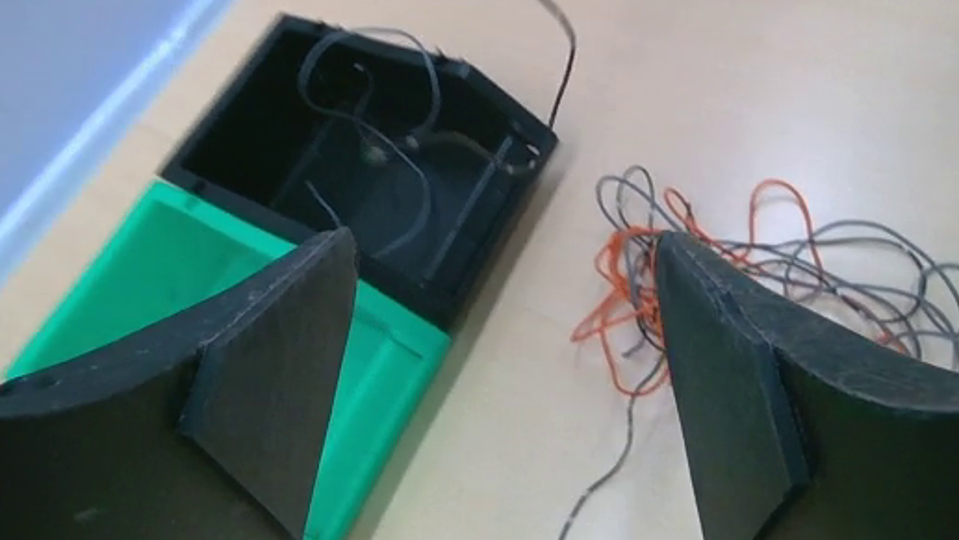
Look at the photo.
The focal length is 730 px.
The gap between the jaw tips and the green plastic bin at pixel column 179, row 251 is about 33 centimeters.
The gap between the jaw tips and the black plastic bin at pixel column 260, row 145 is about 33 centimeters.
